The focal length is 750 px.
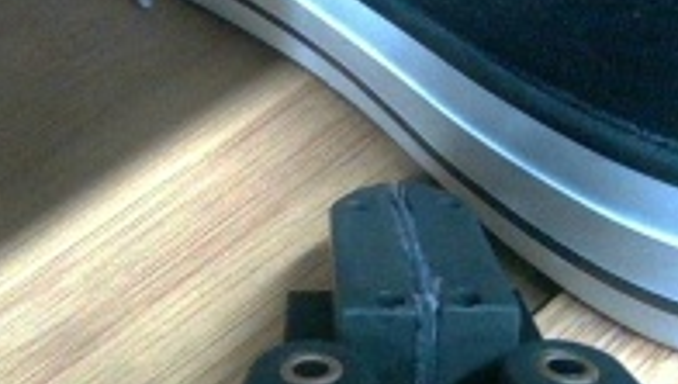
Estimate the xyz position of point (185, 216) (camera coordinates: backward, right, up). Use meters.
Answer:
(-0.127, -0.026, -0.004)

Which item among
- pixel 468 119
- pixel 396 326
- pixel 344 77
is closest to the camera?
pixel 396 326

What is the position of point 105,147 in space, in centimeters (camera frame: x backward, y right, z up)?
(-13.9, -4.3, 0.8)

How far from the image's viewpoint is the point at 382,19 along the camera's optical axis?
0.12 meters

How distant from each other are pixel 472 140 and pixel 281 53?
0.06m

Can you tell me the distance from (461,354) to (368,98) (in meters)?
0.06

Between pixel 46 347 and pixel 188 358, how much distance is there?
24mm

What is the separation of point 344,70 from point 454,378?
0.216 feet

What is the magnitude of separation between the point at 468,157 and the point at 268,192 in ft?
0.13

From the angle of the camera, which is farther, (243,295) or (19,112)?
(19,112)

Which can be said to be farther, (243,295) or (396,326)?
(243,295)

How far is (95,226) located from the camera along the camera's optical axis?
129 mm

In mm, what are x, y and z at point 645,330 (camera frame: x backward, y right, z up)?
(-106, 43, -20)

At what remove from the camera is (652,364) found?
107 mm

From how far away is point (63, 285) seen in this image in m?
0.12

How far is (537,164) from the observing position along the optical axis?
4.06 inches

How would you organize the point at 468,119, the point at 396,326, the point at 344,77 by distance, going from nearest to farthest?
the point at 396,326
the point at 468,119
the point at 344,77

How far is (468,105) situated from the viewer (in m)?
0.11

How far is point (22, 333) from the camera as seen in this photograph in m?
0.12

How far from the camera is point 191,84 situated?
0.14 meters

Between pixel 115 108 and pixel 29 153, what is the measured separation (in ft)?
0.06

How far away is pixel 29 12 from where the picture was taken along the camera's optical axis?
165mm
